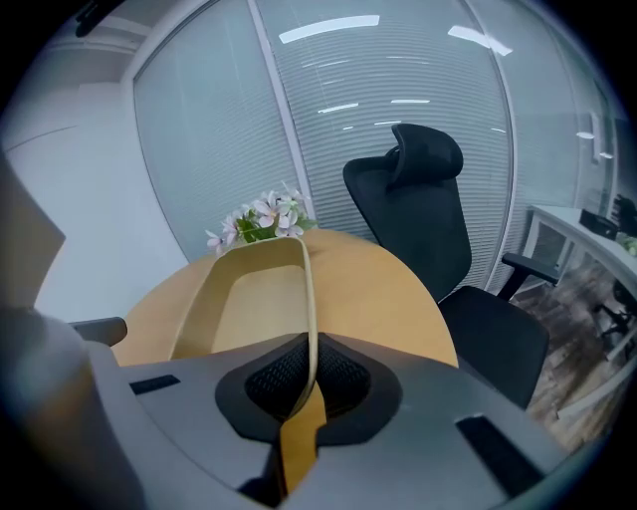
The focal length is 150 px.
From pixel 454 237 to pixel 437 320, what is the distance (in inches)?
18.07

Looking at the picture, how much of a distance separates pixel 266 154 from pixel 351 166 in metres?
0.422

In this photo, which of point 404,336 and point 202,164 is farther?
point 202,164

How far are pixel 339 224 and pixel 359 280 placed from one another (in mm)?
439

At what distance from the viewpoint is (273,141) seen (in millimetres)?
516

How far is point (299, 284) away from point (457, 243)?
605mm

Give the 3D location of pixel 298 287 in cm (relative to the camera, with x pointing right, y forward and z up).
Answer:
(-2.2, 16.2, -3.3)

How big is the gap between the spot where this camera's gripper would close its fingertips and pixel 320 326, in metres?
0.105

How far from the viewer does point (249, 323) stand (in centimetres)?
14.4

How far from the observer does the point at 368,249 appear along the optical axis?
0.352 m

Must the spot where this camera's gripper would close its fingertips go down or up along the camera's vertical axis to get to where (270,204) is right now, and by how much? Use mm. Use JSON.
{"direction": "up", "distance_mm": 144}

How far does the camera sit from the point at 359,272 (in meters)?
0.284

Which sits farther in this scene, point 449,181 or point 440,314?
point 449,181

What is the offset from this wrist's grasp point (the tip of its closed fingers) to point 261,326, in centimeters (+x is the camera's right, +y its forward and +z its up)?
(-5.2, 3.6, -1.8)

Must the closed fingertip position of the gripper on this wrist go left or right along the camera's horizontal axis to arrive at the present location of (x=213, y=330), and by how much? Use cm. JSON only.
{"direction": "left", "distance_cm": 10.4}

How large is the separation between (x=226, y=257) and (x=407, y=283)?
26.9cm

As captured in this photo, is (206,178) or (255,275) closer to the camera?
(255,275)

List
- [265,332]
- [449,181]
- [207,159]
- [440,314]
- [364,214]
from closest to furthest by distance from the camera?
[265,332], [440,314], [364,214], [449,181], [207,159]

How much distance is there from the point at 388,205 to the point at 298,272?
0.312m

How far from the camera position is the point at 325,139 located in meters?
0.492

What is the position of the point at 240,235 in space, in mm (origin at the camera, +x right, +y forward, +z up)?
(-141, 254, 40)

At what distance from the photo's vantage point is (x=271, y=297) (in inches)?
6.21

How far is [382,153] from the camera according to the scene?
1.599ft

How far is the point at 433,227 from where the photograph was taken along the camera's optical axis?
400 mm

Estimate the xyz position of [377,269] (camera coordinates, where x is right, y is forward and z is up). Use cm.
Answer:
(11.6, 28.0, -2.4)

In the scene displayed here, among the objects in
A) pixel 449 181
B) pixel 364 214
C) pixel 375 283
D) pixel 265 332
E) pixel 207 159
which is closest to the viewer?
pixel 265 332

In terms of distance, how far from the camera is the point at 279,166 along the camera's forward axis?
57.0cm
